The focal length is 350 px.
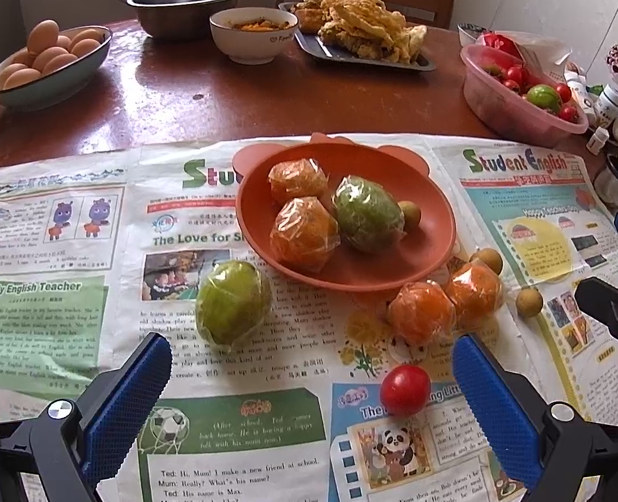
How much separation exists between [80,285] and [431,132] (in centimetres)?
37.1

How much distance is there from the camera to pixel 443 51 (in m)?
0.557

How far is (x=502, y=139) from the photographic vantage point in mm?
389

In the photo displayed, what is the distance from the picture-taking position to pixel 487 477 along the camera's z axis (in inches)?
6.37

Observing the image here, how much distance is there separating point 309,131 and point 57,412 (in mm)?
315

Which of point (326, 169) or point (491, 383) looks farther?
point (326, 169)

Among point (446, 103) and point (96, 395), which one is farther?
point (446, 103)

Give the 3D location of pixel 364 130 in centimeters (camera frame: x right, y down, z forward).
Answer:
(5.7, -12.5, 34.4)

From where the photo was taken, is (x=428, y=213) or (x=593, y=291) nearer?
(x=593, y=291)

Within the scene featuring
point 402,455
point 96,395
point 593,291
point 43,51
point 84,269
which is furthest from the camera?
point 43,51

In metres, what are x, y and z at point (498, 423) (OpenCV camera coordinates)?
(0.050, 0.046, 0.075)

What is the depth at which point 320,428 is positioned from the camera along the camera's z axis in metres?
0.176

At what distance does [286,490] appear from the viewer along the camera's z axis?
0.499 feet

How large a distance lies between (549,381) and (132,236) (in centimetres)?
32.6

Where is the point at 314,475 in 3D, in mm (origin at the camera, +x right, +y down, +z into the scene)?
(3, 120, 159)

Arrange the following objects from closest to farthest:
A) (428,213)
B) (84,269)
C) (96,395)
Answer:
(96,395)
(84,269)
(428,213)

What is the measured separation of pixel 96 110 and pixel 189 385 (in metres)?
0.317

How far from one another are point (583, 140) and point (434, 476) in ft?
2.016

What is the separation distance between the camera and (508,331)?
0.739 ft

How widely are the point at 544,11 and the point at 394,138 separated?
898 millimetres

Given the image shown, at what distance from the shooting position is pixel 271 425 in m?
0.173

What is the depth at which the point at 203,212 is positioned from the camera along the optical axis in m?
0.245

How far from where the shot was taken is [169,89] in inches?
13.77
